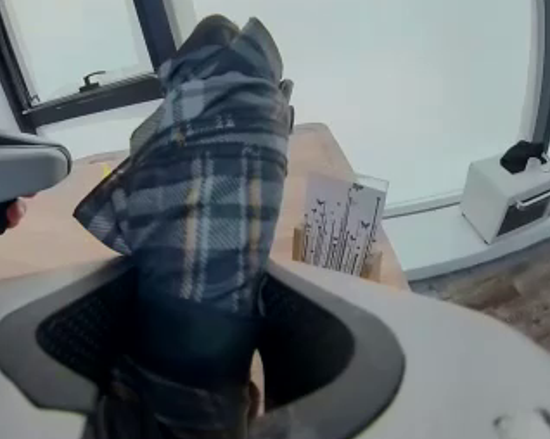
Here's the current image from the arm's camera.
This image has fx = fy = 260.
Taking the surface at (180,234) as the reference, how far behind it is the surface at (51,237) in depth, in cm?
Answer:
34.8
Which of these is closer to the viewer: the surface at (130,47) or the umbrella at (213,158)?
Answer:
umbrella at (213,158)
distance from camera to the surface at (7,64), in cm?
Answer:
63.3
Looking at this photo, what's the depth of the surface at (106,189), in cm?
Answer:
9.0
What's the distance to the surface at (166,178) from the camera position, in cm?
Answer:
8.6
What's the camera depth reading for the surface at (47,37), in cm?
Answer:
63.9
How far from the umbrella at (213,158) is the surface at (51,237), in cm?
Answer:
56.1
